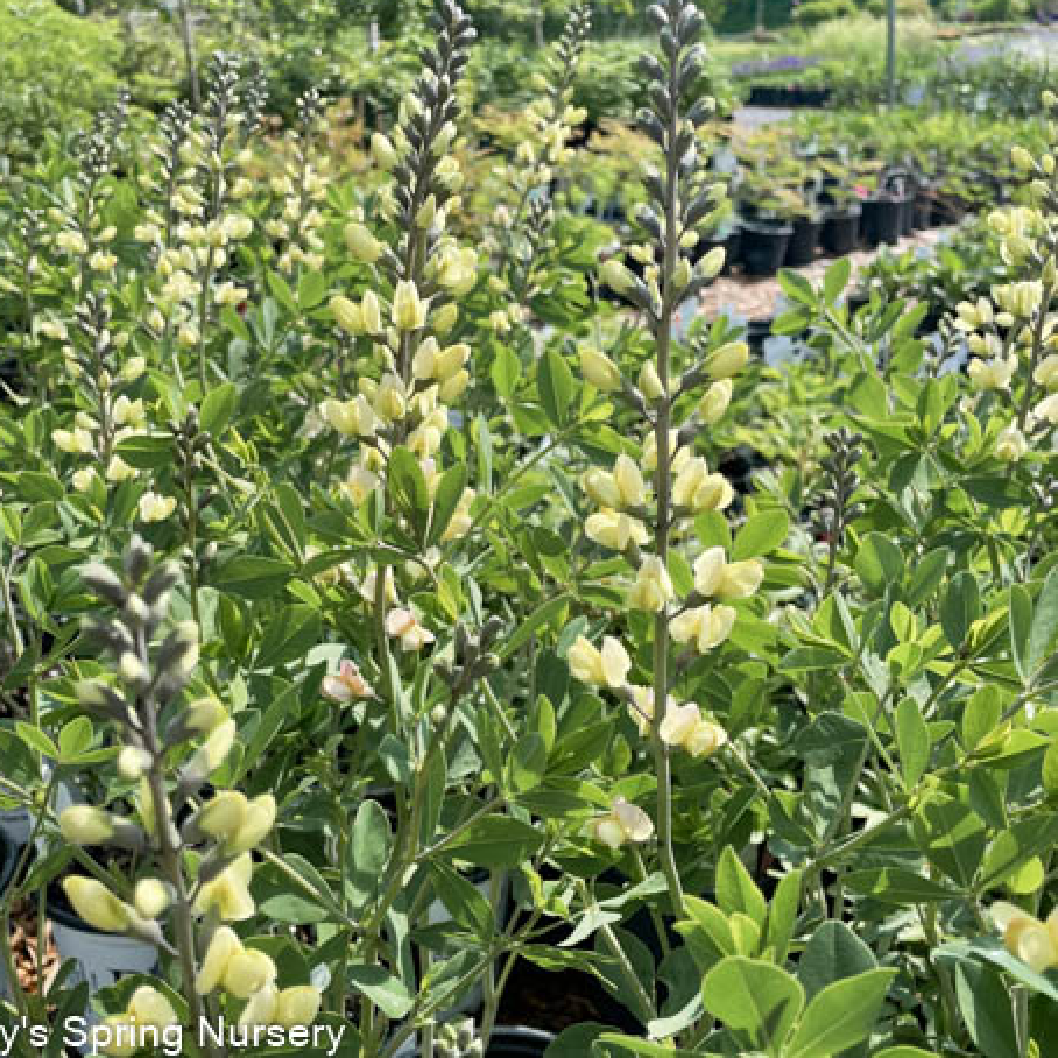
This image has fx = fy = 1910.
**How far does the green leaf seen at 367,856 sit from the spot at pixel 562,464, in centimetres? A rough figure will do.**
42

**How far does the spot at pixel 562,464 lie from the point of view of this shot, in centimetres? A rough figure will do.**
132

**Is the green leaf seen at 367,856 at a shallower depth than the spot at pixel 66,499?**
yes

**Range to the spot at pixel 562,760, in centimetres? A rough figure will do.**
96

